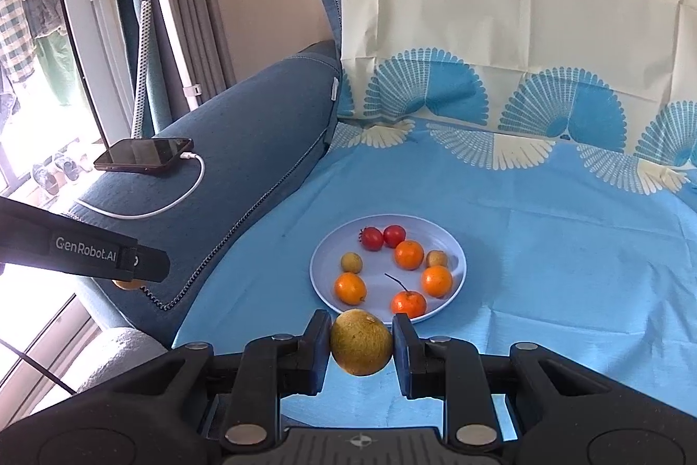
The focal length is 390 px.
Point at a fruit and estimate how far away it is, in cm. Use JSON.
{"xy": [359, 340], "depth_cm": 12.2}
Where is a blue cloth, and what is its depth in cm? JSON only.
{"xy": [661, 293], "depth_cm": 41.4}
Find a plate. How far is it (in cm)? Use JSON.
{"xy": [324, 269], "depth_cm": 50.6}
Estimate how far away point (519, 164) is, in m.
0.676
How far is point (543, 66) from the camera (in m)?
0.653
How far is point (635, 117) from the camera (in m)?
0.621
